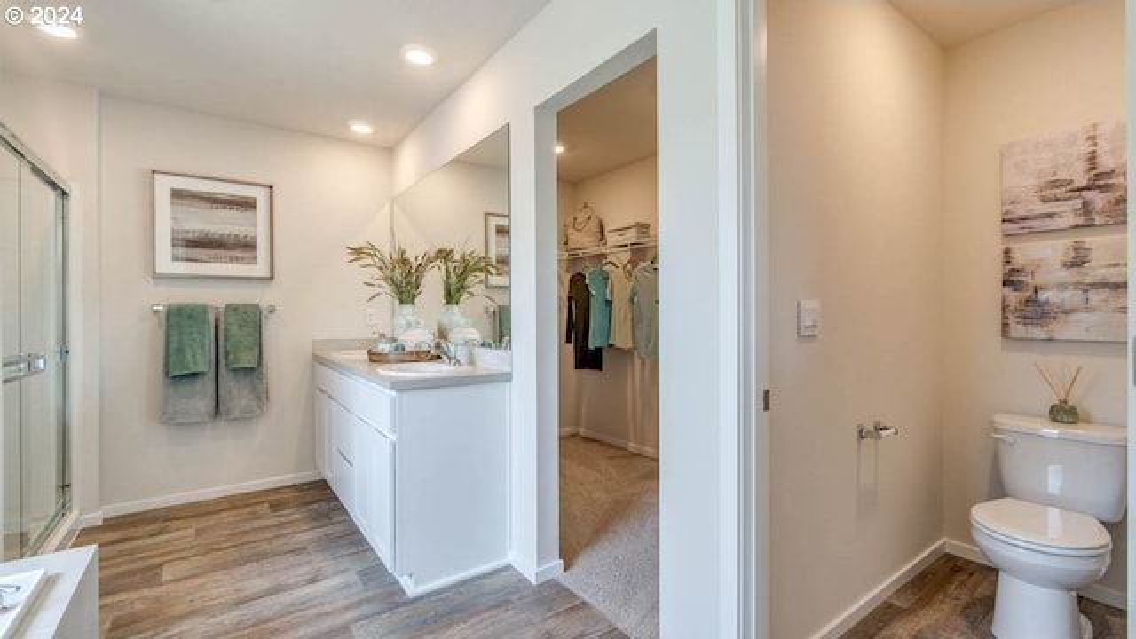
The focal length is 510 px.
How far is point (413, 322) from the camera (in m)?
3.04
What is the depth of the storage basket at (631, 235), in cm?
395.2
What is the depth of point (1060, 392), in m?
2.04
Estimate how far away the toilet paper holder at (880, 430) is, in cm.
187.0
